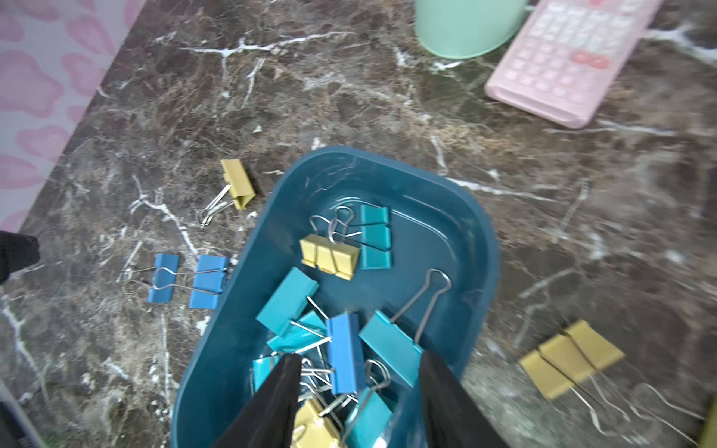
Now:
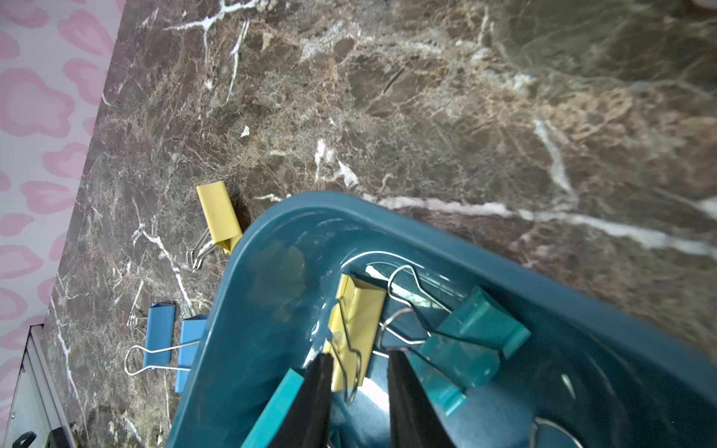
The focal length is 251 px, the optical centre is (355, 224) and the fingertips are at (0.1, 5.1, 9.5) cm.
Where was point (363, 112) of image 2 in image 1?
[344, 124]
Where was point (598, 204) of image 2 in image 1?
[455, 173]
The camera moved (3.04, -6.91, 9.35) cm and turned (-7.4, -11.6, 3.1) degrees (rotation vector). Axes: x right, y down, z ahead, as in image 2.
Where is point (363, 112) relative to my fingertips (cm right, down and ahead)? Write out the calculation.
In image 1: (344, 124)
Lens distortion: small, but non-square pixels can throw off triangulation
Depth by eye: about 16.0 cm
Right of the camera: about 0.5 cm
Down from the camera: about -6.7 cm
Offset = (right, down, depth) - fingertips = (0.5, -6.7, 16.0) - (0.1, 5.1, 9.5) = (0.4, -11.8, 6.5) cm
Between the fingers? no
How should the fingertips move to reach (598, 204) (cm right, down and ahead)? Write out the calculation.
In image 1: (455, 173)
Lens distortion: small
Without the rotation = (455, 173) rotated by (7.4, 11.6, -3.1) degrees = (521, 122)
Parallax in y = 122 - 204 = -82 px
Pixels from centre = 122 - 224 = -102 px
Depth = (focal length * move down - pixels from centre * move ahead) / parallax = (251 * (-6.91) - (-102) * 9.35) / (-82) = (-1734.41 - (-953.7)) / (-82) = -780.71 / (-82) = 9.5 cm
Right of the camera = (x - centre x) * depth / focal length = (598 - 355) * 9.5 / 251 = 9.2 cm
Down from the camera = (y - centre y) * depth / focal length = (204 - 224) * 9.5 / 251 = -0.8 cm
Offset = (right, down, depth) - fingertips = (9.2, -0.8, 9.5) - (0.1, 5.1, 9.5) = (9.1, -5.9, 0.0) cm
Between the fingers? no
